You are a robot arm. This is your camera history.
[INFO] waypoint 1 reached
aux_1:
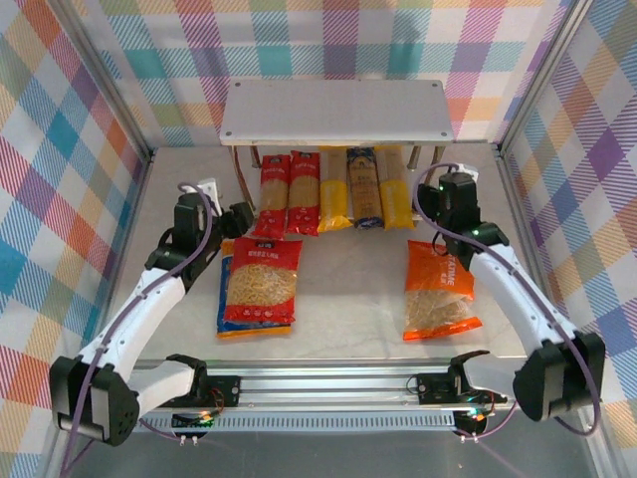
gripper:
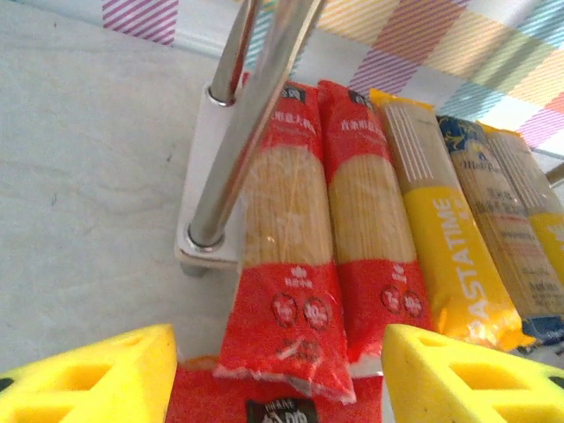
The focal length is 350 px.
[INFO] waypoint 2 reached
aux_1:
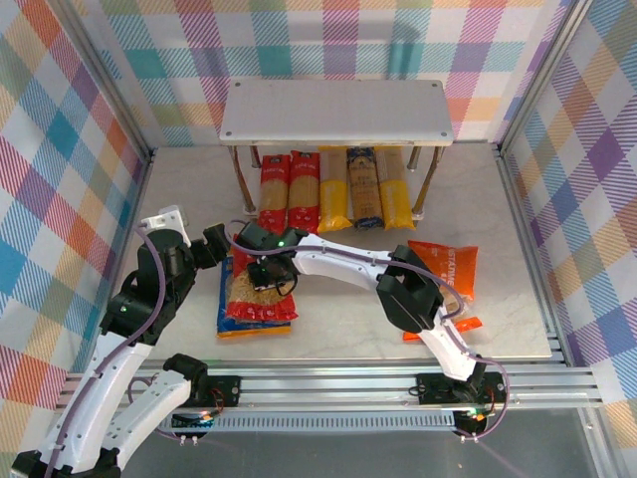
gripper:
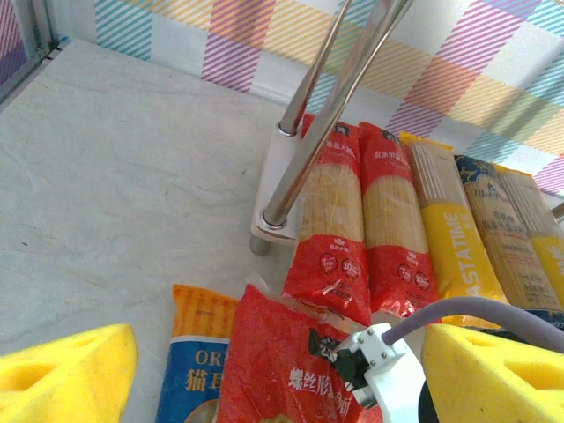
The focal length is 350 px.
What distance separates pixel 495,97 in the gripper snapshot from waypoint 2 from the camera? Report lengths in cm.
59.2
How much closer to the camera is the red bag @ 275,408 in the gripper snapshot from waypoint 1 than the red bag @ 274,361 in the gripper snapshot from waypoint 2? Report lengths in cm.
6.5
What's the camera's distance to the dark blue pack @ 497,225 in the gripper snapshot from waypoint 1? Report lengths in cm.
35.7
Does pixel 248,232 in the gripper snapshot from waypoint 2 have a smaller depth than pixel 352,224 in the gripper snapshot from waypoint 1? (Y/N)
N
